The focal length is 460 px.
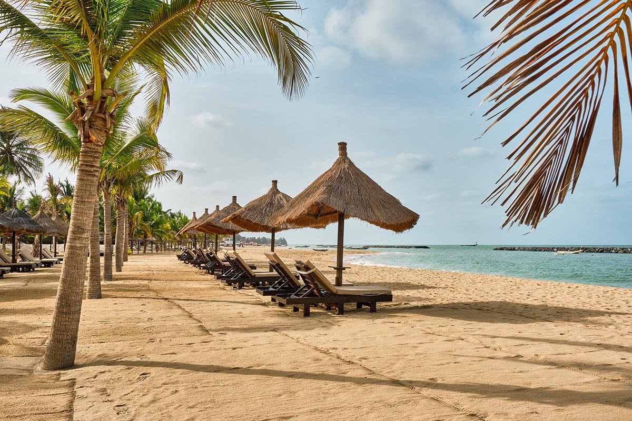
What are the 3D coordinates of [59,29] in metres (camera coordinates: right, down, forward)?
(-2.66, -1.88, 4.79)

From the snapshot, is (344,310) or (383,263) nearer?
(344,310)

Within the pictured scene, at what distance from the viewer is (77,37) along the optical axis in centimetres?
486

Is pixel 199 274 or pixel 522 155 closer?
pixel 522 155

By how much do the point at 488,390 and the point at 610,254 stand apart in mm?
70976

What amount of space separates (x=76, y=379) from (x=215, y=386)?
46.2 inches

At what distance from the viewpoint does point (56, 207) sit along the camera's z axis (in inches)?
1353

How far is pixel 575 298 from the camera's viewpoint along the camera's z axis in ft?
34.1

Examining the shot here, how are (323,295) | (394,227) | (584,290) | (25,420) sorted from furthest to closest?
(584,290), (394,227), (323,295), (25,420)

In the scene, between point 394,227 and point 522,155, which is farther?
point 394,227

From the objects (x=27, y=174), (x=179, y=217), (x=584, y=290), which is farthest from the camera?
(x=179, y=217)

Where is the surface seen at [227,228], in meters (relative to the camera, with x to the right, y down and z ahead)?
(-3.04, 0.63, 15.91)

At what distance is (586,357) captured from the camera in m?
4.57

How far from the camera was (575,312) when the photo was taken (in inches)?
307

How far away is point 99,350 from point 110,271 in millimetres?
8616

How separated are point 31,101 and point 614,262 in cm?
4472

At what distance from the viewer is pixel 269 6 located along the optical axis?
13.6 feet

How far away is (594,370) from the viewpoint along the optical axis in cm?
410

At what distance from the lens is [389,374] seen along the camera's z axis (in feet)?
13.0

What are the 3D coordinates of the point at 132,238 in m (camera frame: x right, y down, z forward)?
(-15.34, 2.31, 38.59)

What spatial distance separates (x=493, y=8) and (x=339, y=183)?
6958 mm

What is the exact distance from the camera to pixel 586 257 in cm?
5316

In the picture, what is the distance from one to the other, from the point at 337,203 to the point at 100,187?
24.2 feet
